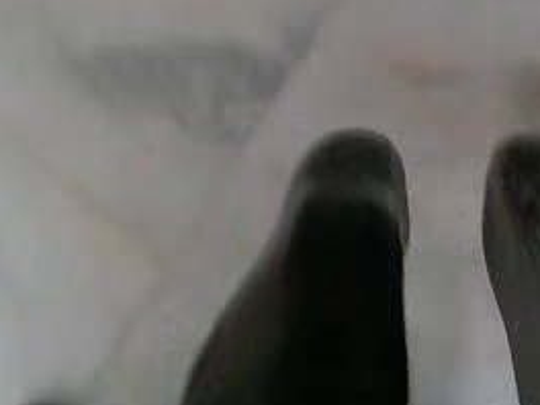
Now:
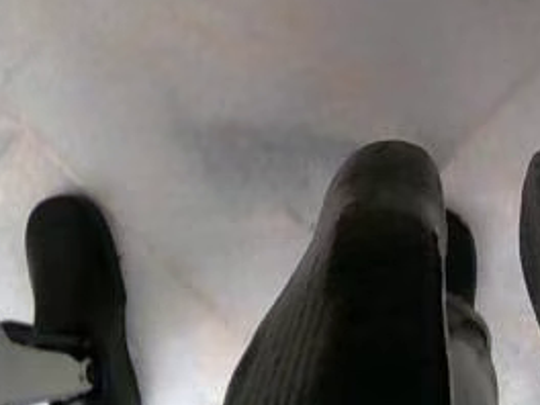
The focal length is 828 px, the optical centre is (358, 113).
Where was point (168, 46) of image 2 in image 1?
out of view
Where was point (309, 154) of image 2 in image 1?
[188, 62]
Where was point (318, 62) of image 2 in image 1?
out of view
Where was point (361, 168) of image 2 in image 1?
on the gripper
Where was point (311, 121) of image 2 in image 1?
[185, 32]
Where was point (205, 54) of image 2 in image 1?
out of view
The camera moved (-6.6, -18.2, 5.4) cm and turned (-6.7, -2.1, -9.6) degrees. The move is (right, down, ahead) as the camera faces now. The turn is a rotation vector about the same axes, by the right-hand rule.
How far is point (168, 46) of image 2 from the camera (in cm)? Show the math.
In image 1: out of view, so can't triangulate
Depth by eye ≈ 66.9 cm
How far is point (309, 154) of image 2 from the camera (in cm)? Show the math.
In image 1: (188, 62)
Lens distortion: small
Without the rotation = (188, 62) rotated by (6.7, 2.1, 9.6) degrees = (236, -61)
Shift in y = -61 − 154 = -215 px
Pixels from centre = -61 − 113 = -174 px
Depth = (focal length × move down − pixels from centre × move ahead) ÷ shift = (828 × (-18.2) − (-174) × 5.4) ÷ (-215) = (-15069.6 − (-939.6)) ÷ (-215) = -14130 ÷ (-215) = 65.7 cm
